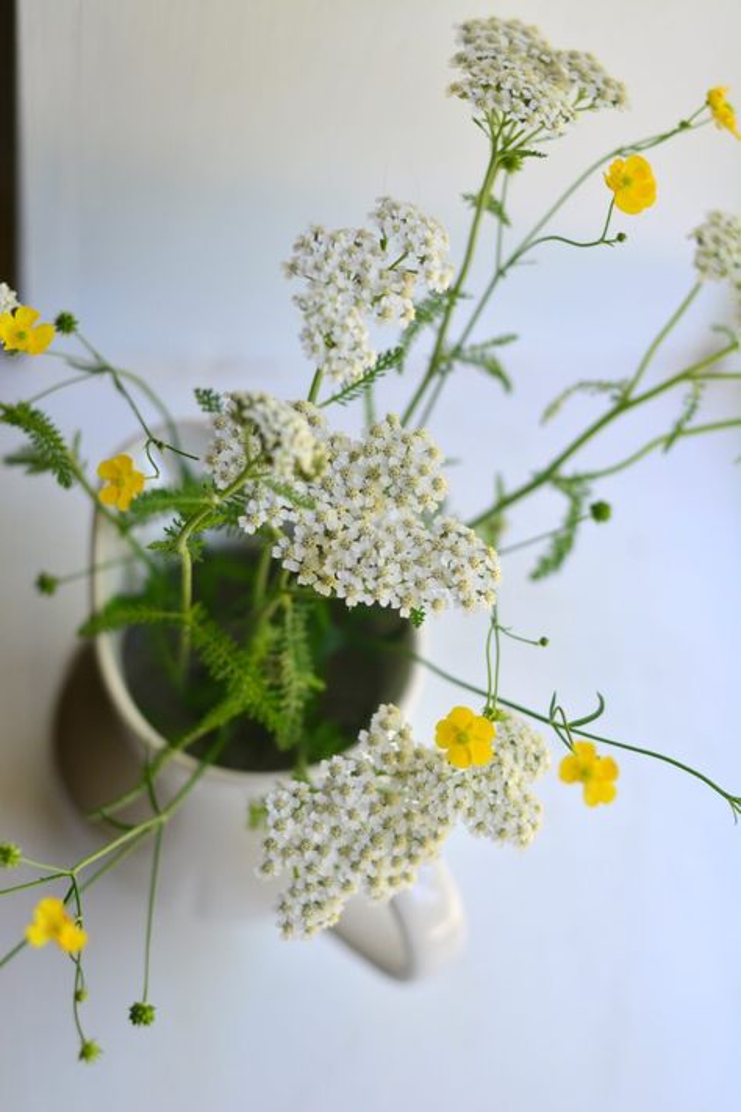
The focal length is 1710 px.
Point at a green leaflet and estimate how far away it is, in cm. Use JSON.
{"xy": [568, 527], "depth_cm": 42.3}
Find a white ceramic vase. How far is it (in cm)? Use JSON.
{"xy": [227, 807], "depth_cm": 41.6}
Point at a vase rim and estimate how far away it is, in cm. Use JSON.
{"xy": [116, 668], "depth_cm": 40.7}
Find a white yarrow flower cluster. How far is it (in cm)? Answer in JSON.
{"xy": [391, 815], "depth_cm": 33.9}
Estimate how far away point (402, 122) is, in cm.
44.7
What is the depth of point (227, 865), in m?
0.448
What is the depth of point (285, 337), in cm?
55.7
